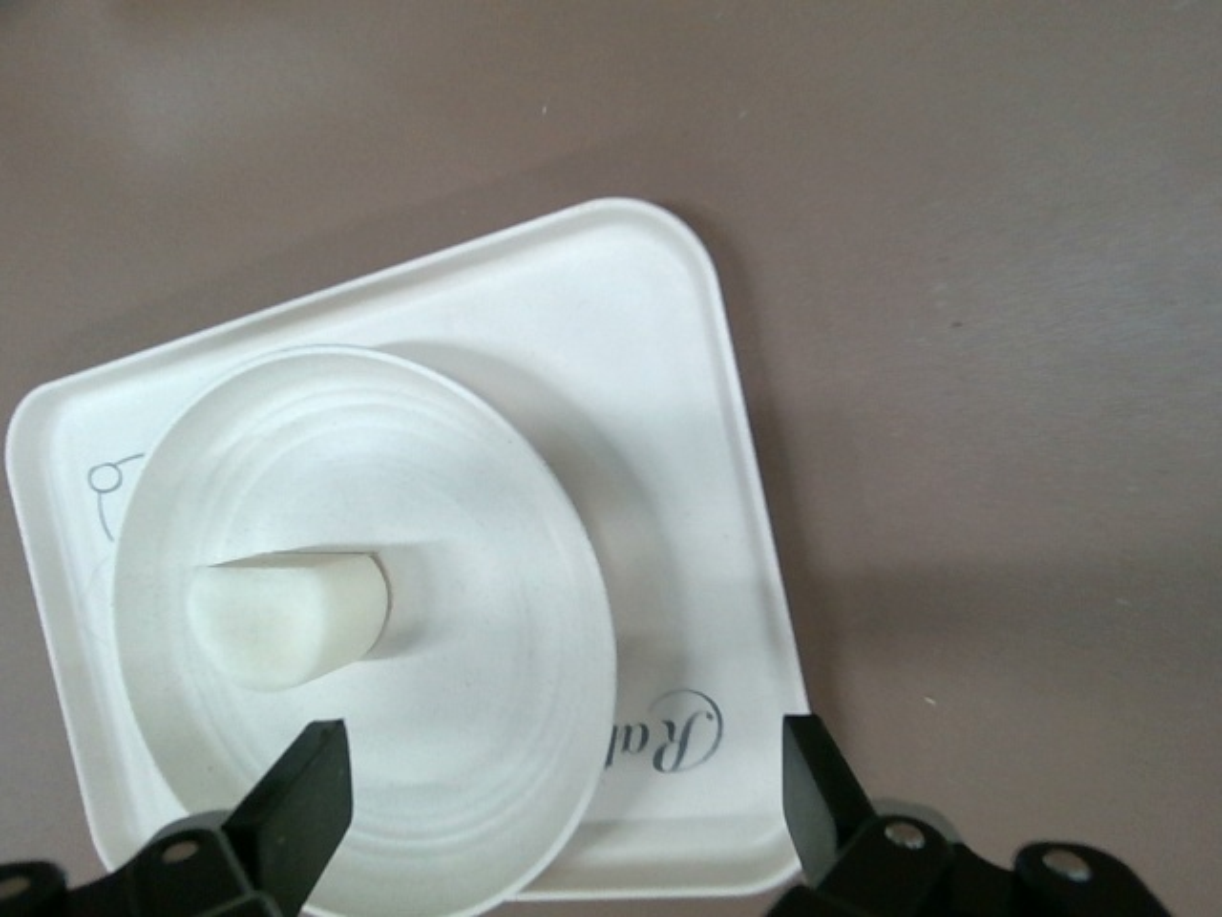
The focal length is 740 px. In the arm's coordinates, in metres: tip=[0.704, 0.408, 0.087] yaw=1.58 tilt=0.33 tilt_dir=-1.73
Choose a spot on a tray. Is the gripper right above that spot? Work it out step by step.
Tray: pixel (650, 344)
Where the gripper would land: (660, 627)
Gap right in the picture ≈ -0.002 m
Gap up in the picture ≈ 0.092 m
Picture right, in the arm's axes = (cos(yaw), sin(yaw)) = (cos(1.58), sin(1.58)) = (-0.009, 1.000)
Picture up, in the arm's axes = (-sin(yaw), cos(yaw)) = (-1.000, -0.009)
Move = gap right × picture right + gap up × picture up = -0.002 × (-0.009, 1.000) + 0.092 × (-1.000, -0.009) = (-0.092, -0.003) m
Goal = tip + move = (0.704, 0.408) + (-0.092, -0.003) = (0.612, 0.405) m
Length of the move = √((-0.092)² + (-0.003)²) = 0.092 m
Lined up (within 0.02 m)? 0.092 ≥ 0.02, so no
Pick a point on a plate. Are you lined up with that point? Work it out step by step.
Plate: pixel (478, 554)
Where the gripper would land: (660, 627)
Gap right in the picture ≈ -0.065 m
Gap up in the picture ≈ 0.022 m
Picture right, in the arm's axes = (cos(yaw), sin(yaw)) = (cos(1.58), sin(1.58)) = (-0.009, 1.000)
Picture up, in the arm's axes = (-sin(yaw), cos(yaw)) = (-1.000, -0.009)
Move = gap right × picture right + gap up × picture up = -0.065 × (-0.009, 1.000) + 0.022 × (-1.000, -0.009) = (-0.021, -0.065) m
Goal = tip + move = (0.704, 0.408) + (-0.021, -0.065) = (0.683, 0.343) m
Length of the move = √((-0.021)² + (-0.065)²) = 0.068 m
Lined up (within 0.02 m)? 0.068 ≥ 0.02, so no
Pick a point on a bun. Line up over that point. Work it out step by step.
Bun: pixel (287, 616)
Where the gripper would land: (660, 627)
Gap right in the picture ≈ -0.115 m
Gap up in the picture ≈ 0.006 m
Picture right, in the arm's axes = (cos(yaw), sin(yaw)) = (cos(1.58), sin(1.58)) = (-0.009, 1.000)
Picture up, in the arm's axes = (-sin(yaw), cos(yaw)) = (-1.000, -0.009)
Move = gap right × picture right + gap up × picture up = -0.115 × (-0.009, 1.000) + 0.006 × (-1.000, -0.009) = (-0.005, -0.115) m
Goal = tip + move = (0.704, 0.408) + (-0.005, -0.115) = (0.699, 0.293) m
Length of the move = √((-0.005)² + (-0.115)²) = 0.115 m
Lined up to begin with (within 0.02 m)? 0.115 ≥ 0.02, so no
